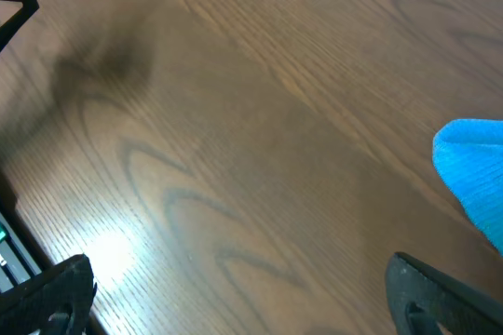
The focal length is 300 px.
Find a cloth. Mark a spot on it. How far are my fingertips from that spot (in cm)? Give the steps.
Where the fingertips would meet: at (234, 276), depth ≈ 9.5 cm
Cloth: at (484, 148), depth ≈ 35.6 cm
Ahead = object depth − fingertip depth = 35.6 − 9.5 = 26.1 cm
Right of the fingertips ≈ 29.8 cm
Down from the fingertips ≈ -5.6 cm
Straight-line distance = √(ahead² + right² + down²) = √(26.1² + 29.8² + (-5.6)²) = 40.0 cm
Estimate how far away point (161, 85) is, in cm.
44.4
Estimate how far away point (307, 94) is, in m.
0.426
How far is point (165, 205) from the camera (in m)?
0.387
